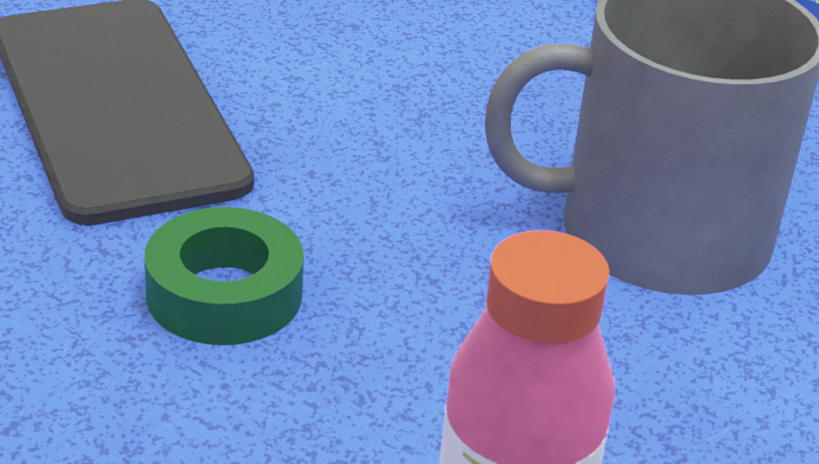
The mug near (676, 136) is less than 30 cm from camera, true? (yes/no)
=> No.
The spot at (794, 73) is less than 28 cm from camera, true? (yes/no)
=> No.
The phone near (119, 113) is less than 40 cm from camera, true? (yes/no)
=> No.
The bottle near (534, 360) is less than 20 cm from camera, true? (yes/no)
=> No.
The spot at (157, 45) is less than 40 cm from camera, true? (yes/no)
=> No.
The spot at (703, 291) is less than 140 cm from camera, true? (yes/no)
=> Yes.
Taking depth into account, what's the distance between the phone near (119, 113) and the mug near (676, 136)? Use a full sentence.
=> The straight-line distance between the phone near (119, 113) and the mug near (676, 136) is 23.7 cm.
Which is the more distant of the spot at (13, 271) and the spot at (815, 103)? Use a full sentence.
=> As for the spot at (13, 271) and the spot at (815, 103), the farther away is the spot at (815, 103).
